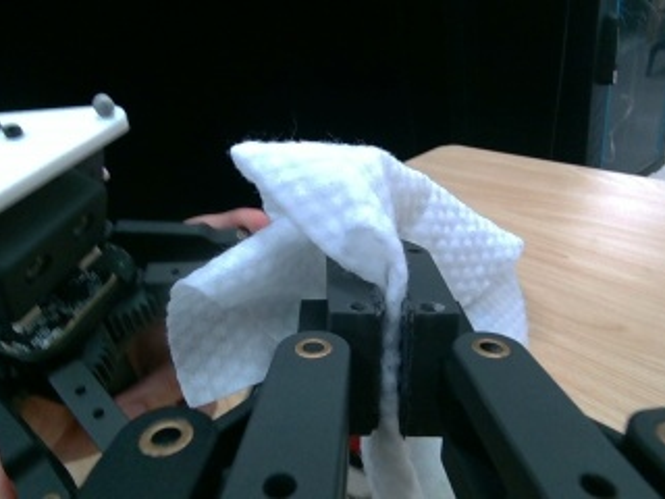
Prompt: Could you check which is nearer to the camera, the wipe at column 335, row 250 or the spot at pixel column 229, row 387?
Response: the wipe at column 335, row 250

Prompt: How much further from the camera does the spot at pixel column 539, row 48 appear to be than the spot at pixel column 115, row 244, in inches?
Response: approx. 42.1 inches

Prompt: Depth of the spot at pixel column 514, row 42 from the viewer, in inches?
Response: approx. 49.6 inches

Prompt: Give me the range from the camera to the spot at pixel column 578, row 71. In inches, please.
Response: approx. 49.2 inches

